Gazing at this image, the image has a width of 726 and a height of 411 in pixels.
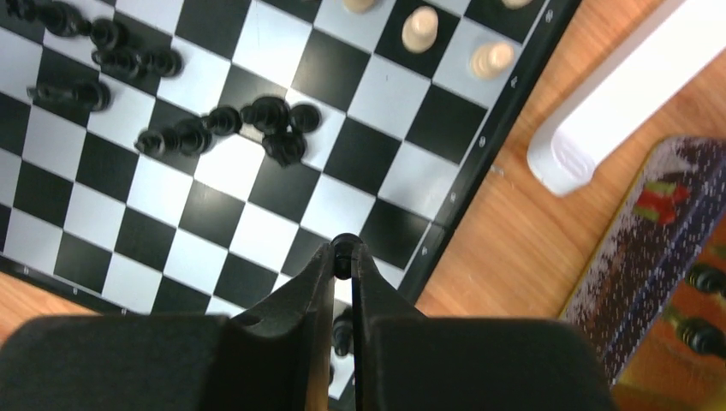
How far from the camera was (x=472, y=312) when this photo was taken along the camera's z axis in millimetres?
226

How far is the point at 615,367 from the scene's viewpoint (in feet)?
0.553

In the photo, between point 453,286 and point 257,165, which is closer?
point 257,165

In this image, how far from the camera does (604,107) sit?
0.173m

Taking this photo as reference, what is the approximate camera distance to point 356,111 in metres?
0.185

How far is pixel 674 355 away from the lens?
0.219 m

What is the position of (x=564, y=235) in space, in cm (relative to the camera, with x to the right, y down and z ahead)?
(11.8, 1.8, 21.0)

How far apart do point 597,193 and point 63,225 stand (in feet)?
1.001

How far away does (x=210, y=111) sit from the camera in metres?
0.185

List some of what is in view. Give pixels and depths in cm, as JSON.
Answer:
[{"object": "small black-and-white checkered board", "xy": [282, 231], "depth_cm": 20.4}]

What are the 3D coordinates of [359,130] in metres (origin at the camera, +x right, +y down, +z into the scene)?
(0.000, -0.037, 0.187)

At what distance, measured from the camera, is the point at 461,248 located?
8.51 inches

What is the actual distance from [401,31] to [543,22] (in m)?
0.066

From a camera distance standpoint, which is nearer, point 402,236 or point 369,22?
point 369,22

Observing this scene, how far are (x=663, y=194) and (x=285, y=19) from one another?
0.660ft

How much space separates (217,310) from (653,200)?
24.3cm

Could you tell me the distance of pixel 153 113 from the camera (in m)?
0.192

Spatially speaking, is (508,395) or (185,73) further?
(185,73)
